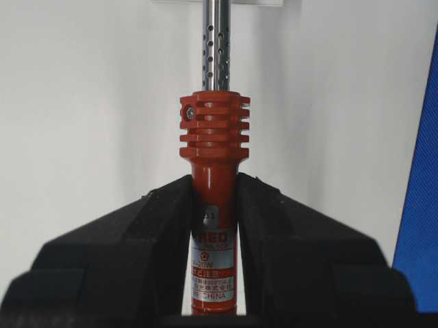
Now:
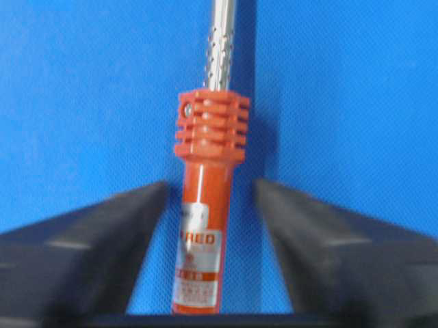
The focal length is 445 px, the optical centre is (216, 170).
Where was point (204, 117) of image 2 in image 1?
moved
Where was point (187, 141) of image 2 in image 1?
moved
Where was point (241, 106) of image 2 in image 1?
moved
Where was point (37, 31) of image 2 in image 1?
out of view
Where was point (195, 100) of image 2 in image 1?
moved
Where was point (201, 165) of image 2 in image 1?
moved
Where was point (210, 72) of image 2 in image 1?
moved
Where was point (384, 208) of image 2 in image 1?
out of view
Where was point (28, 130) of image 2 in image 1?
out of view
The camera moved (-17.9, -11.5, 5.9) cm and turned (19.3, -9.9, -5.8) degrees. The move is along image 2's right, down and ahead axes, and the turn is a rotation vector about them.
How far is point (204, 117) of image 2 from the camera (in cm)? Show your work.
In image 1: it moved, so can't triangulate
Depth by eye ≈ 14.9 cm
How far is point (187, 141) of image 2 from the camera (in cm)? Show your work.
In image 1: it moved, so can't triangulate
Depth by eye ≈ 15.4 cm
